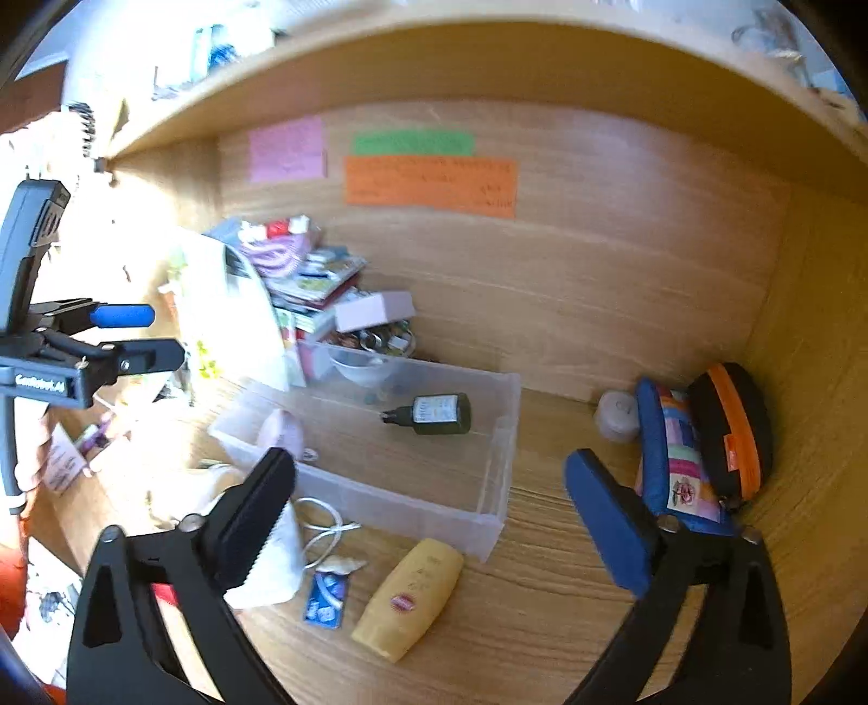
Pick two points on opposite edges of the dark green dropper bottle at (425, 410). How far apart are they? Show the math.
Physical size: about 3.9 cm
Endpoints: (424, 396), (427, 434)
Apparent size = sqrt((427 - 424)^2 + (434 - 396)^2) = 38 px
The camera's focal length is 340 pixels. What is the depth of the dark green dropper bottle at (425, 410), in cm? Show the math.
Distance from the camera = focal length * physical size / apparent size = 340 * 3.9 / 38 = 34.9 cm
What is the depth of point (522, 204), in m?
0.314
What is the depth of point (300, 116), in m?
0.329
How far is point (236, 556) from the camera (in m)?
0.061
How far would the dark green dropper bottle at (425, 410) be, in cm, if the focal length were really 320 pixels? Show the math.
Distance from the camera = focal length * physical size / apparent size = 320 * 3.9 / 38 = 32.8 cm
